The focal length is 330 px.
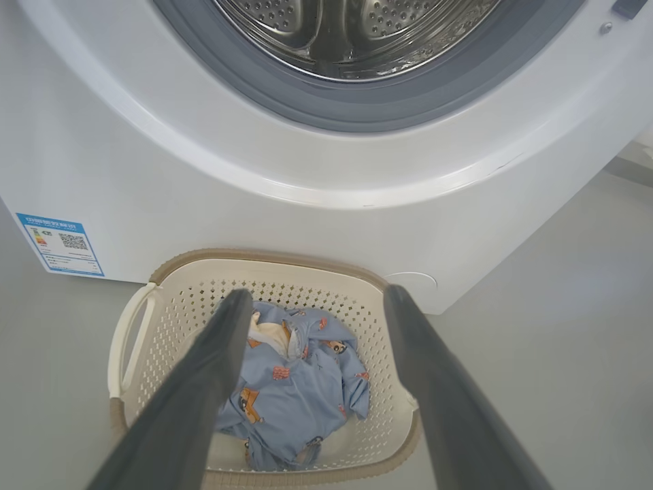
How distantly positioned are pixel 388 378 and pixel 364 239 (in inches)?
6.36

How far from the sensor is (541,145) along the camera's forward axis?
304 millimetres

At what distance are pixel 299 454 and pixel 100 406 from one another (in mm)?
224

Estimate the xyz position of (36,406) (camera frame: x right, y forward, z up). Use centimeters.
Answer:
(-30.8, 34.8, -17.2)

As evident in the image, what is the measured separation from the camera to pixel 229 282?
1.348ft

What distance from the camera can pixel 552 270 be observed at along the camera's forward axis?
74.1 cm

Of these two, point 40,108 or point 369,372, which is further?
point 369,372

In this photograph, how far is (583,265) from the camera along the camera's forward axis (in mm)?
790

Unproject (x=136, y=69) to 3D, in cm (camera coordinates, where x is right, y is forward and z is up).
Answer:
(-14.0, 24.1, 12.9)

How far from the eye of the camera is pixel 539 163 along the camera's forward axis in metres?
0.32

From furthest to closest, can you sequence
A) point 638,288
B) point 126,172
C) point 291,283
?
point 638,288 > point 291,283 > point 126,172

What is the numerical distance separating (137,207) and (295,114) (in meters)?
0.18

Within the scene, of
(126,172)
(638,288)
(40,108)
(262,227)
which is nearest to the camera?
(40,108)

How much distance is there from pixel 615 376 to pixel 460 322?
0.32 metres

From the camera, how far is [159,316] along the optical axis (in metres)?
0.34

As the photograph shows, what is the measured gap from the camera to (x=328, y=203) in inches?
13.79

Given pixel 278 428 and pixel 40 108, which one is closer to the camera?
pixel 40 108

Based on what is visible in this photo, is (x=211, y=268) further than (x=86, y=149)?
Yes

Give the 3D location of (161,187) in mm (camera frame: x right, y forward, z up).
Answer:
(-156, 315, 54)

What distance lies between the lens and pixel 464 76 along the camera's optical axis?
0.906 feet

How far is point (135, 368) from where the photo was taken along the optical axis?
296 mm

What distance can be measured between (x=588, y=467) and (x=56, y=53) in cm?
77.2

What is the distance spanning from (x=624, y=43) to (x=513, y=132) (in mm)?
97
